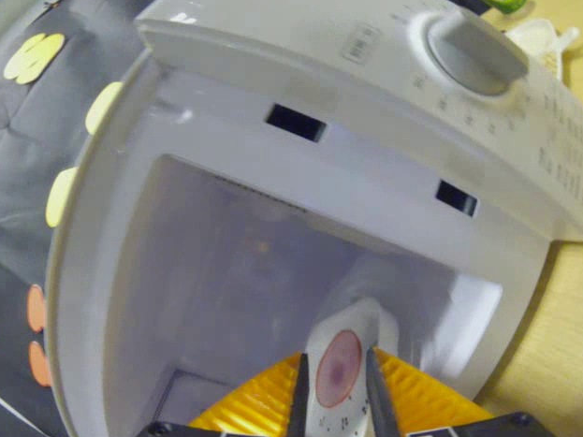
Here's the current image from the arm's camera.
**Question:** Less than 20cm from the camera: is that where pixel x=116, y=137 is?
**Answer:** Yes.

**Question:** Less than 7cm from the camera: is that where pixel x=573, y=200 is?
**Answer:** No.

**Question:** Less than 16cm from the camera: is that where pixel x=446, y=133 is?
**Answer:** Yes.

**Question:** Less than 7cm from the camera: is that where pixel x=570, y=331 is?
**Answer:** No.

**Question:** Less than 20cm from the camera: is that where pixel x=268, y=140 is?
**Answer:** Yes.

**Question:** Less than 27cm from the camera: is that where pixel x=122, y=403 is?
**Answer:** Yes.

